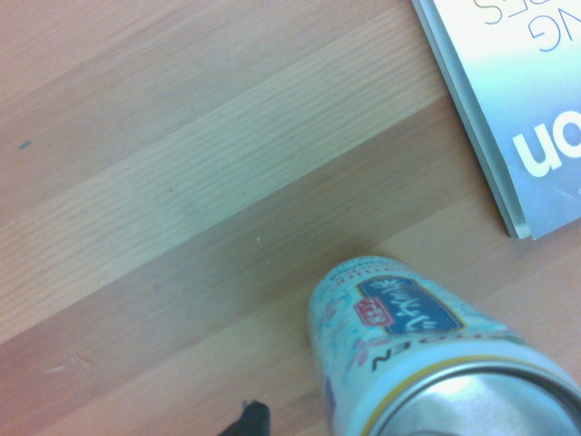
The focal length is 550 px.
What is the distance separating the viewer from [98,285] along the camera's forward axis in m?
0.243

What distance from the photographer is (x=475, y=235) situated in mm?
247

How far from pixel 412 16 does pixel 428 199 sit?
0.261ft

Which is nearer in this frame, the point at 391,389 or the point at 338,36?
the point at 391,389

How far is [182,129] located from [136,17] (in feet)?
0.165

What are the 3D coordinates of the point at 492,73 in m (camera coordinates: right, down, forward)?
(0.083, -0.057, 0.229)

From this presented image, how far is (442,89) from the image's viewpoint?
0.796 ft

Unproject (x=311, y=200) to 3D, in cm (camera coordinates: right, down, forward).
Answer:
(0.9, -0.5, 24.4)

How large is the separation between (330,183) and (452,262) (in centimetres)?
6.5

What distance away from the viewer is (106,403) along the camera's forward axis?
0.246m

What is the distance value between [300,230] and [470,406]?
14.6 cm

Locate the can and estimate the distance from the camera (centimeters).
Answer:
[408, 359], 11.2 centimeters

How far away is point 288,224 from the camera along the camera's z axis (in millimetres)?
244

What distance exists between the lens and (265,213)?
24.4 cm

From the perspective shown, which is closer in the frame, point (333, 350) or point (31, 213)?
point (333, 350)

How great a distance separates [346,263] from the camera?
0.234m

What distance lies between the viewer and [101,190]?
0.240 m
